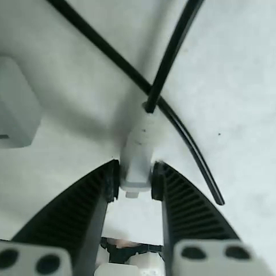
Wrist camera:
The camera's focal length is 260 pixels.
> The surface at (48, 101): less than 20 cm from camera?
Yes.
